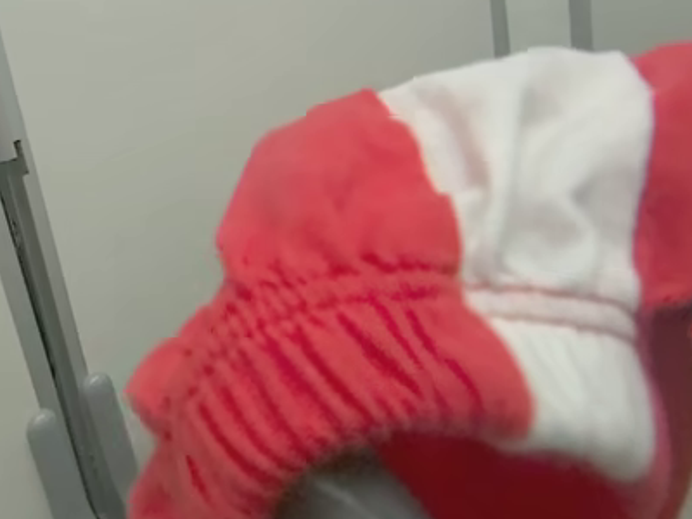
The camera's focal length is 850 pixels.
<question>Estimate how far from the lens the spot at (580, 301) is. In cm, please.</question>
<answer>roughly 8.7 centimetres</answer>
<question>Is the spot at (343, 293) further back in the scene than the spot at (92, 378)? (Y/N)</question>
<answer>N</answer>
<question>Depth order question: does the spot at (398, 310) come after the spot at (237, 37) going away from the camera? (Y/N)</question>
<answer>N</answer>
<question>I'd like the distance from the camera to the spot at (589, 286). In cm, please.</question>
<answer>roughly 8.8 centimetres</answer>
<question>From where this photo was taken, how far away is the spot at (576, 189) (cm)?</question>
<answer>roughly 9.3 centimetres</answer>
